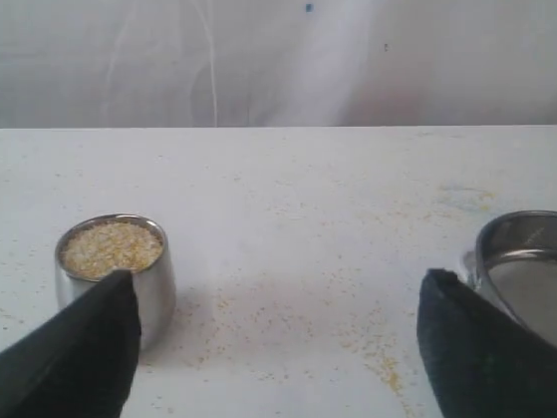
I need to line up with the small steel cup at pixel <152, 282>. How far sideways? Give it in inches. 3.0 in to the left.
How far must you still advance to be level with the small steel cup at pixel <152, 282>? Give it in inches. About 6.2 in.
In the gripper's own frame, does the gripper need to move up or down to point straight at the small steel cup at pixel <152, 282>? Down.
